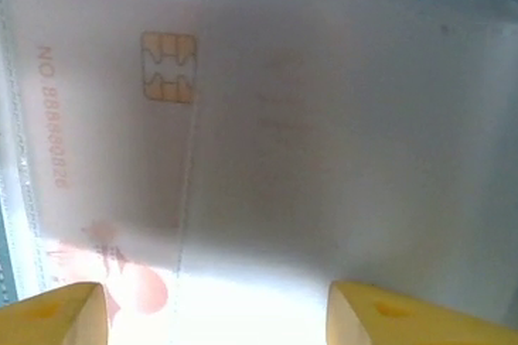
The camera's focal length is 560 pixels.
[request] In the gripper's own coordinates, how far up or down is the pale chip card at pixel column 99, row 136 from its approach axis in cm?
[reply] up: 2.6
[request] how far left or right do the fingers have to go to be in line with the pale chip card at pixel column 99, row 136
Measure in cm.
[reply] left: 2.0
